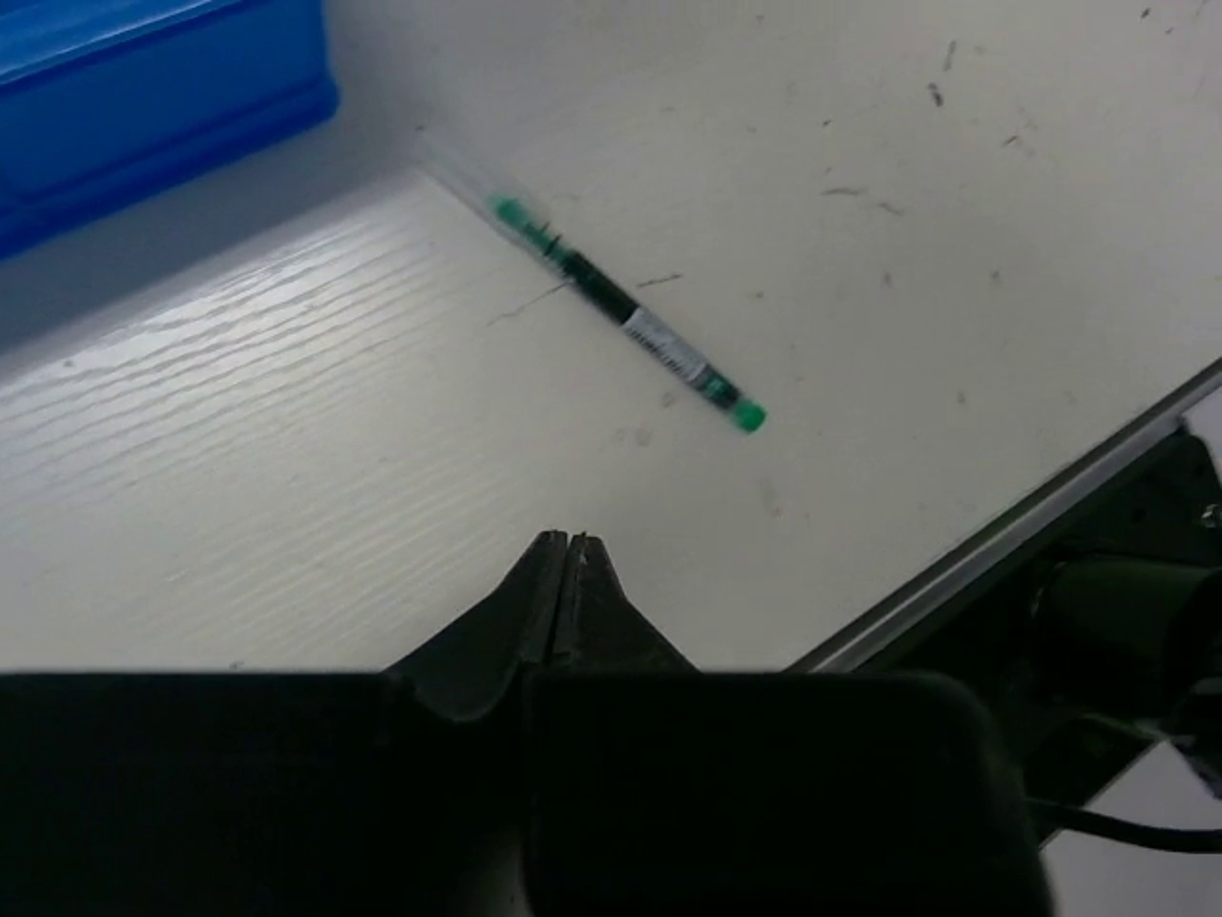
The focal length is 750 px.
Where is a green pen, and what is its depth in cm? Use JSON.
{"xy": [499, 201], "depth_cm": 23.6}
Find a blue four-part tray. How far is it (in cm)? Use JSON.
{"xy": [128, 96], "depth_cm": 15.6}
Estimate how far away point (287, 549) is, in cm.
22.1
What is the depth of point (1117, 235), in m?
0.314
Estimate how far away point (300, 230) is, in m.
0.220
